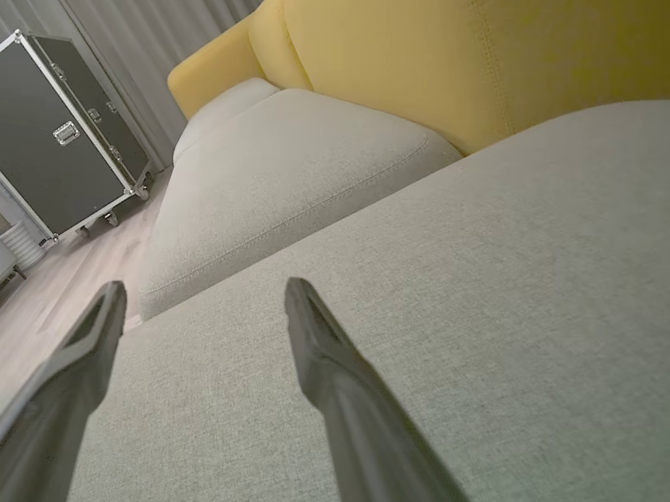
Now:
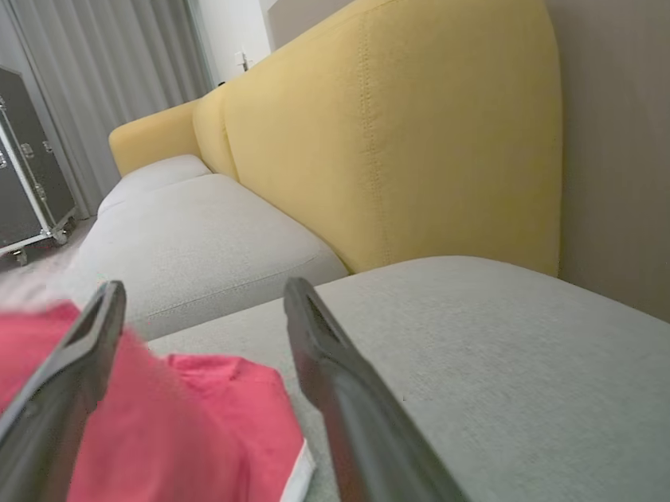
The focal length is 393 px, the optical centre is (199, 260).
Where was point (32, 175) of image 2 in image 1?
[104, 138]
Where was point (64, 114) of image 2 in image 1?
[119, 70]
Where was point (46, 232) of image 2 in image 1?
[129, 191]
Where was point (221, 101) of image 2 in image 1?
[278, 6]
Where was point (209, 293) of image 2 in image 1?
[307, 207]
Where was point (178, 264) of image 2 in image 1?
[268, 186]
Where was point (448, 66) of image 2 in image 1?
out of view
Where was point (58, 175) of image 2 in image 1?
[127, 133]
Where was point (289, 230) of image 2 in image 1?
[385, 124]
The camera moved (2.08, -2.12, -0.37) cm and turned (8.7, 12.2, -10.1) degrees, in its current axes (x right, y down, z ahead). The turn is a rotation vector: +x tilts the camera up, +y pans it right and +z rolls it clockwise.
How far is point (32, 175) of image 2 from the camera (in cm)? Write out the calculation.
Same point in image 1: (104, 138)
Lens distortion: small
With the camera's turn undone = (104, 138) rotated by (-8.7, -12.2, 10.1) degrees = (34, 172)
Parallax in y = 172 − 175 = -3 px, too small to triangulate
Estimated depth ≈ 256.0 cm
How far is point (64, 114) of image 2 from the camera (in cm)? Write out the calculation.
Same point in image 1: (119, 70)
Lens distortion: small
With the camera's turn undone = (119, 70) rotated by (-8.7, -12.2, 10.1) degrees = (65, 112)
Parallax in y = 112 − 114 = -2 px, too small to triangulate
Estimated depth ≈ 336.7 cm
